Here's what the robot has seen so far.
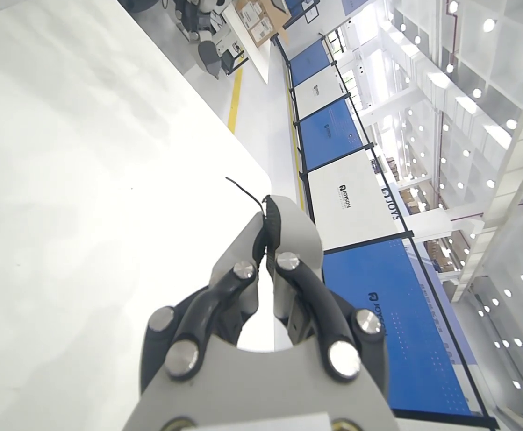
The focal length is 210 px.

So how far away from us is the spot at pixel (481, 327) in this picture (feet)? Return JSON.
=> {"answer_ft": 13.8}
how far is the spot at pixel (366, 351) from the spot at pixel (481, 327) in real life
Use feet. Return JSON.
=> {"answer_ft": 22.4}
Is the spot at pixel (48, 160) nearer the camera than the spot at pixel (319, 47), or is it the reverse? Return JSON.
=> {"answer": "spot at pixel (48, 160)"}
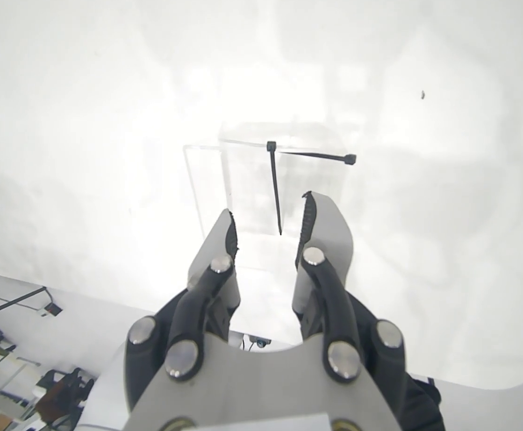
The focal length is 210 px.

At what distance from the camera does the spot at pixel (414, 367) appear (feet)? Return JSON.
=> {"answer_ft": 0.8}
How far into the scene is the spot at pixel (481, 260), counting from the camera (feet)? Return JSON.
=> {"answer_ft": 0.5}
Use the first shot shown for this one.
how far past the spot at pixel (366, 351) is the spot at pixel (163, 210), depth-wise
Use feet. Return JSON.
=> {"answer_ft": 0.9}
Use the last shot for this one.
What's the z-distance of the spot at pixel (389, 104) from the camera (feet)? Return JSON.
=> {"answer_ft": 0.4}
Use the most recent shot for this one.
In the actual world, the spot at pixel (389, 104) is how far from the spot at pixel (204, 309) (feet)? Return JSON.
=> {"answer_ft": 0.5}
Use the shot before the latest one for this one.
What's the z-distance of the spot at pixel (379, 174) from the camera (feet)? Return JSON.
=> {"answer_ft": 7.1}
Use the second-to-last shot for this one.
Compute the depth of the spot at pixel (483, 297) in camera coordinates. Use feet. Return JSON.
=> {"answer_ft": 14.0}
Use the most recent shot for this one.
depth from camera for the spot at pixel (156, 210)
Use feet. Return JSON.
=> {"answer_ft": 0.7}
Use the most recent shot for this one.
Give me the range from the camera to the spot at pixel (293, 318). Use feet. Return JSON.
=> {"answer_ft": 0.8}
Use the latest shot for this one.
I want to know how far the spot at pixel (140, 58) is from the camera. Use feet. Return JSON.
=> {"answer_ft": 0.5}
